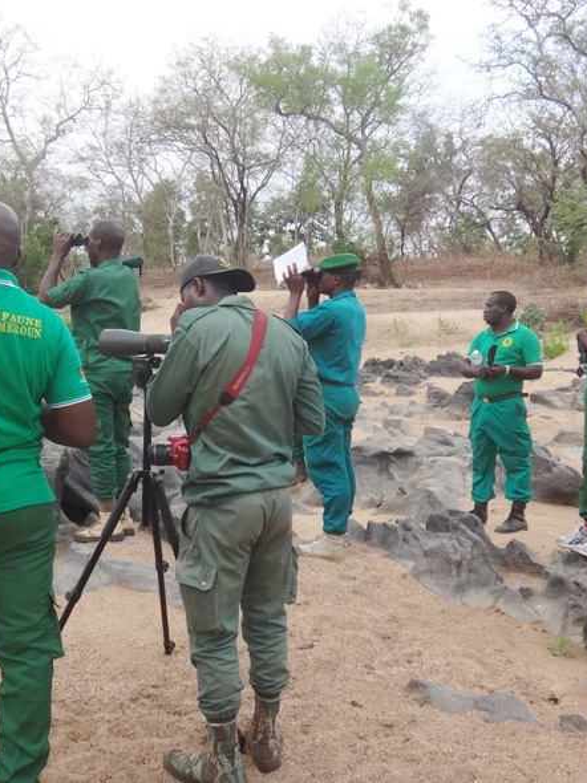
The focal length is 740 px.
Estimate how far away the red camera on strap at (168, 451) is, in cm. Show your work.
Edges: (150, 452), (190, 452)
Real size ≈ 12.8 cm
Size in pixels = 190 - 150 = 40 px
Depth = focal length * real size / size in pixels = 740 * 12.8 / 40 = 236.8 cm
